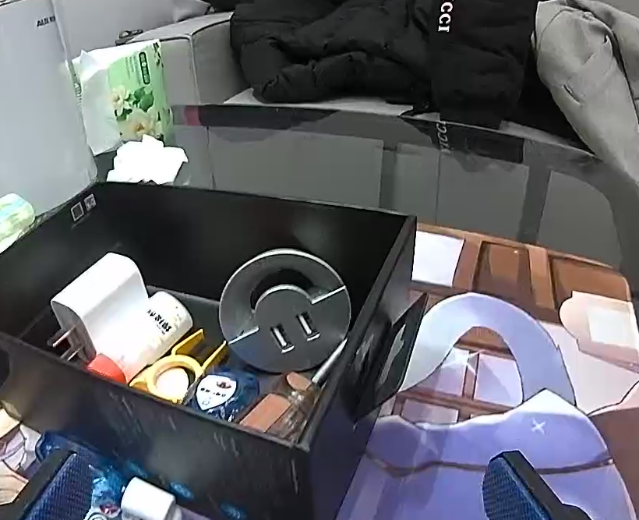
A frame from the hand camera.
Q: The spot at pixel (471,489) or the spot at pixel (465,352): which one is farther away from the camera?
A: The spot at pixel (465,352) is deeper.
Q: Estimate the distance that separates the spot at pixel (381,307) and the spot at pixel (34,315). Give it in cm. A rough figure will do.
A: ~17 centimetres
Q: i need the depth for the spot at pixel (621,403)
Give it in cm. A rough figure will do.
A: Looks like 19 centimetres.
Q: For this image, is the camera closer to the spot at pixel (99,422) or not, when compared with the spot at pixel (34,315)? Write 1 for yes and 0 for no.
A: 1
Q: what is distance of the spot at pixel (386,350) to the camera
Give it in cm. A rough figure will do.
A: Maybe 18 centimetres.
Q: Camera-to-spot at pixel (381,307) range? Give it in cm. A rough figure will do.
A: Looks like 16 centimetres.
